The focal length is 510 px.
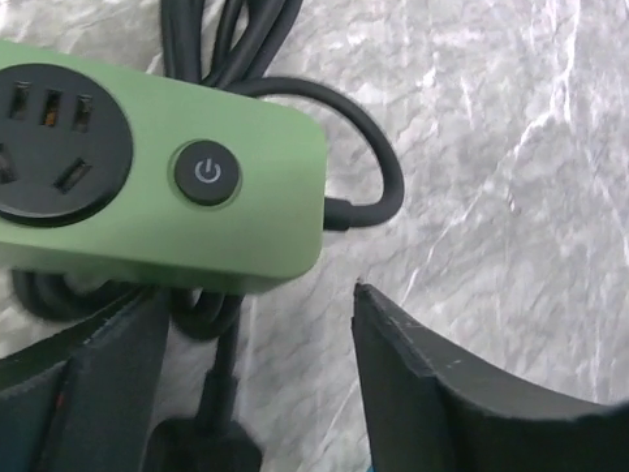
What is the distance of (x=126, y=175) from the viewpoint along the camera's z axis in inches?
4.62

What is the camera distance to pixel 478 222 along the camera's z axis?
27.2cm

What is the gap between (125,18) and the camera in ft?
0.591

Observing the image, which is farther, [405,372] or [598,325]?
[598,325]

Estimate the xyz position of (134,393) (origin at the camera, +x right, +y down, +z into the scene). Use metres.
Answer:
(-0.041, 0.036, 0.114)

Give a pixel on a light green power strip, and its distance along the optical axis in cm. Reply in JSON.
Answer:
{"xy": [167, 194], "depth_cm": 12.2}

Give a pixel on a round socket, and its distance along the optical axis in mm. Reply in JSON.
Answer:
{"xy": [42, 144], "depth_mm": 109}

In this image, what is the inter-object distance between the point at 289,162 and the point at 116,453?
82mm

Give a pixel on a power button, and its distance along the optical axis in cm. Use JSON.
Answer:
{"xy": [206, 171], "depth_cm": 12.5}

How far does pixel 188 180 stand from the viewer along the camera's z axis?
4.83 inches

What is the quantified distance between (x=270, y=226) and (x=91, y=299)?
65 millimetres

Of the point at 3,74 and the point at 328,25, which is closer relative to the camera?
the point at 3,74

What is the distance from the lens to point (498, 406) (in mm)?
65

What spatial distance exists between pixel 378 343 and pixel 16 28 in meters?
0.152

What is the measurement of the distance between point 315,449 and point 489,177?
0.553 ft

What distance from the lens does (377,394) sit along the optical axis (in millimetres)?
119

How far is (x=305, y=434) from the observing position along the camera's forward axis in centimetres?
20.1

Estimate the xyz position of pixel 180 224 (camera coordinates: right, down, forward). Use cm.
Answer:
(-3.3, -0.3, 12.2)

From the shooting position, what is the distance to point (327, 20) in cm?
23.2

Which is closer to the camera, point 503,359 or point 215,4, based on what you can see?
point 215,4
